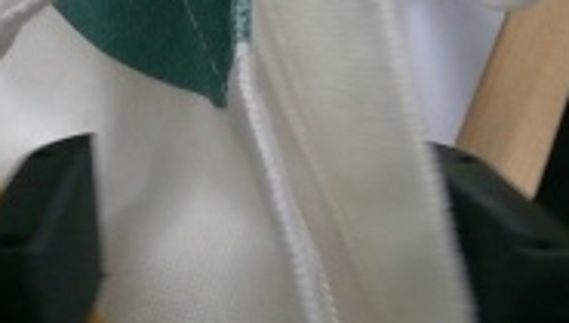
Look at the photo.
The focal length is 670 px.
Operator: Point column 419, row 66 from point column 542, row 103, distance? Answer in cm. Digits only.
Robot: 4.5
Operator: Point column 542, row 103 — depth? Answer in cm. Digits only.
Robot: 22.9
Operator: How far does point column 533, row 84 lie from the point of view of this shot? Answer in cm. Digits only.
Robot: 22.9
Operator: which one is more distant point column 84, row 41 or point column 419, row 66
Robot: point column 419, row 66
Operator: Looking at this photo, what's the depth of point column 533, row 7? Answer in cm. Digits only.
Robot: 24.0
Operator: What's the z-distance of point column 462, row 66 from the camera? Answer in cm. Digits only.
Robot: 21.8
